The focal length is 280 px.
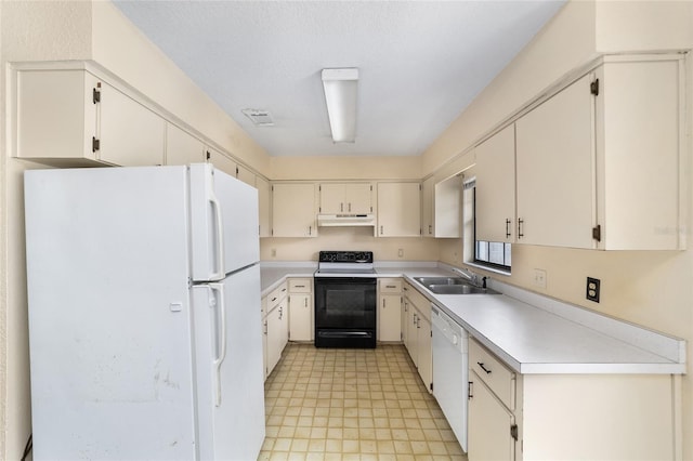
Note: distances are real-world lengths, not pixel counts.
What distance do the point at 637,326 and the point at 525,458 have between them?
760 mm

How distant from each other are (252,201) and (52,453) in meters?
1.43

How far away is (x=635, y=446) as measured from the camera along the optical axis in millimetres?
1115

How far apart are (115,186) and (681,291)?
2.33m

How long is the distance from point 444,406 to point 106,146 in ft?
8.45

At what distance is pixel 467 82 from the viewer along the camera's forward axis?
1948mm

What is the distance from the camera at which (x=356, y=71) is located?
174 centimetres

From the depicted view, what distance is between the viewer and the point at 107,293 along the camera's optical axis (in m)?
1.16

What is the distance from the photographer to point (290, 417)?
2.20 meters

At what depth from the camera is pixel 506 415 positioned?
1235mm

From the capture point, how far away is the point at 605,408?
1123 millimetres

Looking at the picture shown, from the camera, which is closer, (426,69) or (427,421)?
(426,69)

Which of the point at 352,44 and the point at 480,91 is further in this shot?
the point at 480,91

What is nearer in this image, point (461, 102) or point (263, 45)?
point (263, 45)

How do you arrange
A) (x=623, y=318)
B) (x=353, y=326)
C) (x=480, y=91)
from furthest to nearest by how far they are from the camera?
(x=353, y=326)
(x=480, y=91)
(x=623, y=318)

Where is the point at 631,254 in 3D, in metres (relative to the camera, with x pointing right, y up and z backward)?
(1.30, -0.11, -1.26)

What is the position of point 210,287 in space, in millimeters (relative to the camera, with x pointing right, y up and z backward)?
(-582, -243, -1185)

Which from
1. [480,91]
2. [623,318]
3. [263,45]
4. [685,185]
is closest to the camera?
[685,185]

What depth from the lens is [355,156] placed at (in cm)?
386

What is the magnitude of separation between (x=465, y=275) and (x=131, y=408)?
2735 millimetres

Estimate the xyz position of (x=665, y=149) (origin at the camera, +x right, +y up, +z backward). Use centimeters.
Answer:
(128, 32, -111)

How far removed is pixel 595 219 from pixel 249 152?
117 inches

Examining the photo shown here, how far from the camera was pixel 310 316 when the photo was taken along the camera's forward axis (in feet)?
11.7
